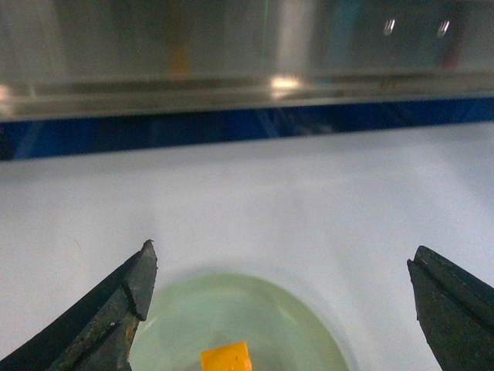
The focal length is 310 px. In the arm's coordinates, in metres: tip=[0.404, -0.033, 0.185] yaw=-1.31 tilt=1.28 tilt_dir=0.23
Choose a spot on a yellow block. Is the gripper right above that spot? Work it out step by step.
Yellow block: pixel (226, 358)
Where the gripper would land: (249, 361)
Gap right in the image ≈ -0.014 m
Gap up in the image ≈ 0.002 m
Image right, in the arm's axes = (cos(yaw), sin(yaw)) = (cos(-1.31), sin(-1.31)) = (0.258, -0.966)
Image up, in the arm's axes = (-sin(yaw), cos(yaw)) = (0.966, 0.258)
Move = gap right · image right + gap up · image up = -0.014 · (0.258, -0.966) + 0.002 · (0.966, 0.258) = (-0.002, 0.014) m
Target = tip + move = (0.404, -0.033) + (-0.002, 0.014) = (0.402, -0.019) m
Distance to move = √((-0.002)² + 0.014²) = 0.014 m
Lined up (within 0.02 m)? 0.014 < 0.02, so yes
